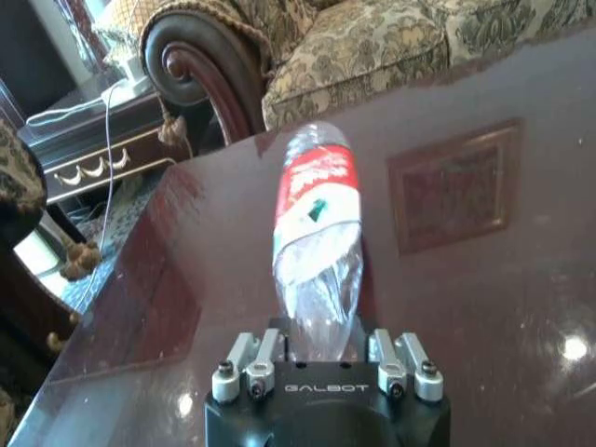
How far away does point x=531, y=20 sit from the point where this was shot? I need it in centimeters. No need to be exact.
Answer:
About 73 cm.
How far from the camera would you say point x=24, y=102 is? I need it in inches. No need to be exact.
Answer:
The camera is 61 in from point x=24, y=102.
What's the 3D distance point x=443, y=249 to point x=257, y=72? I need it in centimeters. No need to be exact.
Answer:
Approximately 81 cm.
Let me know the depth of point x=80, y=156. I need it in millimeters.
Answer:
About 1146 mm from the camera.
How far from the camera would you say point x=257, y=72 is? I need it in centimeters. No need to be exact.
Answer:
93 cm, roughly.
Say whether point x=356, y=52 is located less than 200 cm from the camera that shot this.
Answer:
Yes.
